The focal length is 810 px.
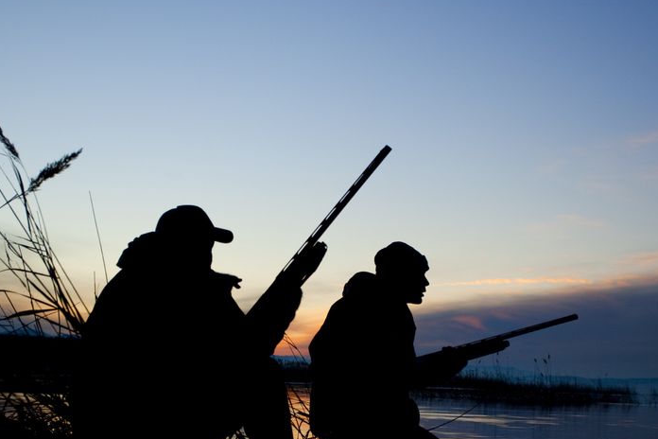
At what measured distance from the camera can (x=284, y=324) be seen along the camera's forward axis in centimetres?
494

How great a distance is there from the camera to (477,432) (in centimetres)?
1608

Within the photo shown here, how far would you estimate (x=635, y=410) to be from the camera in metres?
31.8

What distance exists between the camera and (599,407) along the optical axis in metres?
32.1

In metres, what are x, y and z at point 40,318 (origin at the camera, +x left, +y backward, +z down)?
(1.94, -5.40, 0.67)

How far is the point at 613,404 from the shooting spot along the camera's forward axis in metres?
36.2

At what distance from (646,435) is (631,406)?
1944 cm

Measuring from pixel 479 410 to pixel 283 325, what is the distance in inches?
865

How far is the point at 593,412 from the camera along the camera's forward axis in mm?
27175

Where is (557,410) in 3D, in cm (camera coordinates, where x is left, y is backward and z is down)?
(-798, -2783, 668)

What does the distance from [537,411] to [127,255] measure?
24640 mm

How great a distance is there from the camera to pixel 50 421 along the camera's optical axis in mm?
4873

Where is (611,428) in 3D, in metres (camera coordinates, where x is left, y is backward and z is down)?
(-6.95, -19.59, 5.15)

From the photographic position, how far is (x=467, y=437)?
48.2 ft

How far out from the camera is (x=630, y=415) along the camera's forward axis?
26.7 m

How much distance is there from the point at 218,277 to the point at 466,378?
34.2 m
